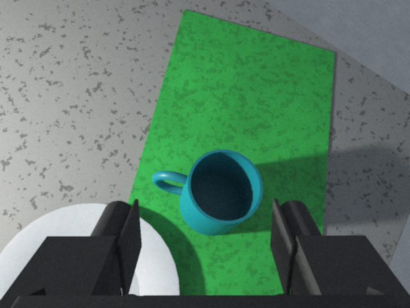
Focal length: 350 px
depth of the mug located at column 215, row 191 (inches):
17
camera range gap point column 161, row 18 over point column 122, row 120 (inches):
3
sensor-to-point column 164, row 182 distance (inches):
16
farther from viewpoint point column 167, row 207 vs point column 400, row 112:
point column 400, row 112
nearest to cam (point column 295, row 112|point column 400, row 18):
point column 295, row 112
